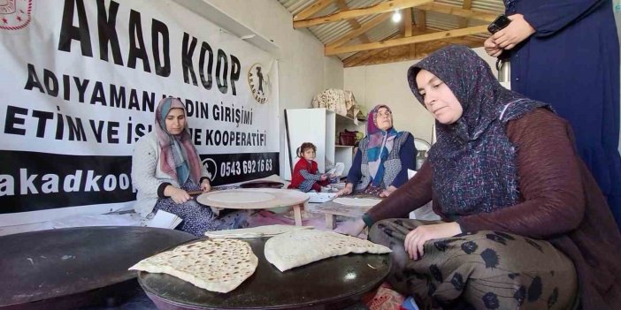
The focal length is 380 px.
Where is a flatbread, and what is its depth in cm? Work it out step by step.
Location: (205, 263)
Endpoints: (129, 268), (257, 263)
Apparent span = √((257 − 129)² + (268 − 263)²) = 128 px
True span ≈ 35.9 cm
Distance from the camera = focal length × true span / apparent span = 380 × 35.9 / 128 = 106.6 cm
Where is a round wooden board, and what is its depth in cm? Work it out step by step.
Location: (253, 198)
Endpoints: (196, 199), (308, 197)
Apparent span = √((308 − 196)² + (199 − 197)²) = 112 px
True span ≈ 64.3 cm
Distance from the camera = focal length × true span / apparent span = 380 × 64.3 / 112 = 218.2 cm
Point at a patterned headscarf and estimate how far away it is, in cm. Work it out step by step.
Location: (473, 135)
Endpoints: (463, 47), (482, 211)
Apparent span = √((482 − 463)² + (211 − 47)²) = 165 px
True span ≈ 59.9 cm
Distance from the camera = focal length × true span / apparent span = 380 × 59.9 / 165 = 138.0 cm
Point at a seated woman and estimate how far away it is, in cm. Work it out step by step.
Location: (174, 173)
Endpoints: (158, 104), (201, 235)
Apparent span = √((201 − 158)² + (235 − 104)²) = 138 px
True span ≈ 86.5 cm
Distance from the camera = focal length × true span / apparent span = 380 × 86.5 / 138 = 238.2 cm
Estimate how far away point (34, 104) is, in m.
1.997
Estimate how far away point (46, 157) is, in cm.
205.6
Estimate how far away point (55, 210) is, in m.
2.103
